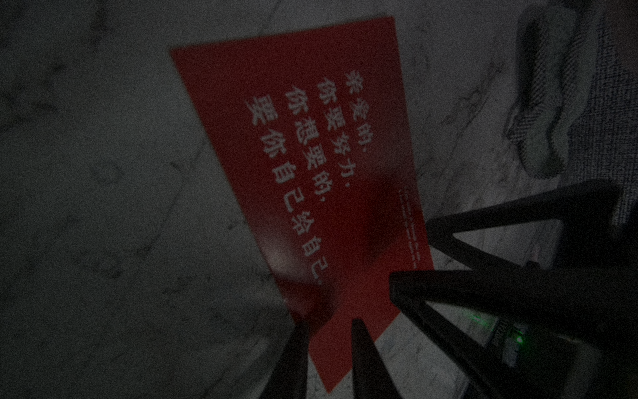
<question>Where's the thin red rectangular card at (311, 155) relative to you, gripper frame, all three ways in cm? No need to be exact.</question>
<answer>Estimate: 1 centimeter left, 7 centimeters up and 2 centimeters forward.</answer>
